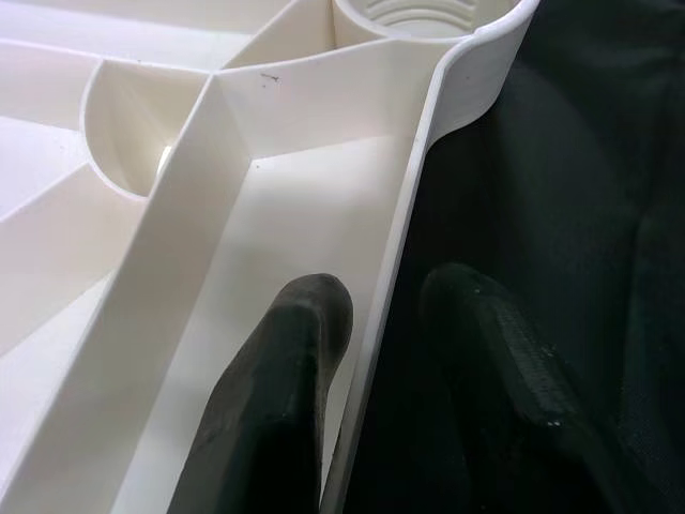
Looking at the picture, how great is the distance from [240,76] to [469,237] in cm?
9.0

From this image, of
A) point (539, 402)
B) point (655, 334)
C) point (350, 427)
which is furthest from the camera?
point (655, 334)

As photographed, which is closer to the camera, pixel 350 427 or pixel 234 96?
pixel 350 427

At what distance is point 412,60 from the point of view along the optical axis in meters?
0.129

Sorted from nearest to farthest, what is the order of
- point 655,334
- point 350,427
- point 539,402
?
point 539,402, point 350,427, point 655,334

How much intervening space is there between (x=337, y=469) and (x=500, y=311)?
3.8cm

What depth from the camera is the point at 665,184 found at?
142mm

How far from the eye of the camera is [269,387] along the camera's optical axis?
0.198ft

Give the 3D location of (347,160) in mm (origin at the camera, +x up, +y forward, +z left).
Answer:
(35, 157, -1)

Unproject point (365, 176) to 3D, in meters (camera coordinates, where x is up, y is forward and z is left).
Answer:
(0.028, 0.152, -0.007)

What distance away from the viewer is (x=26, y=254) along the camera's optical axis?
0.131 metres

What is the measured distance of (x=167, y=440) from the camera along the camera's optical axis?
123mm

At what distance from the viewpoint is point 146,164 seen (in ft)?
0.516

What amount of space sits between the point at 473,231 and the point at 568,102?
65mm

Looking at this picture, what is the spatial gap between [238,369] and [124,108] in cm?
12.3

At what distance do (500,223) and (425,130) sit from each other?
52 millimetres

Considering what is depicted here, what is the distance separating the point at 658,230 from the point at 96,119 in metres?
0.182

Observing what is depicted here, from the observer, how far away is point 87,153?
5.23 inches

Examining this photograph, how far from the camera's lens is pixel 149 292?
12.1 cm

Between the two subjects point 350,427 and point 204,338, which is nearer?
point 350,427

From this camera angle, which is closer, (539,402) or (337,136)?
(539,402)

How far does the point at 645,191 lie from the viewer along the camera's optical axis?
142 millimetres

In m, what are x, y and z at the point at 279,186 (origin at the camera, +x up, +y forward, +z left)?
(0.025, 0.157, 0.023)
